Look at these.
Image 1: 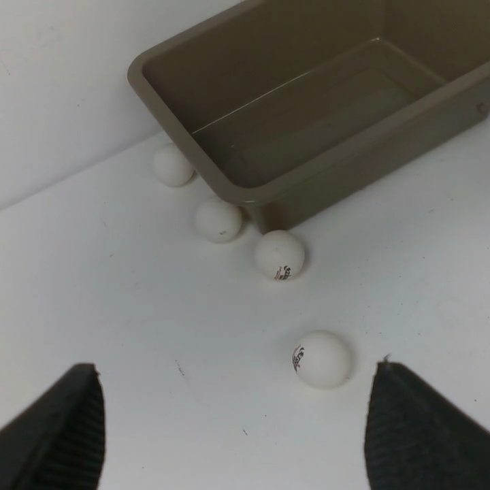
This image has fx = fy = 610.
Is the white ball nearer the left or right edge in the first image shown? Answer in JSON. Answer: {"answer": "right"}
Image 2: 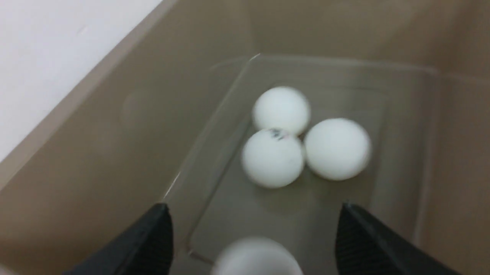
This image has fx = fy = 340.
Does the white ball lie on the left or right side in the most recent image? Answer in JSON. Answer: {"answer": "right"}
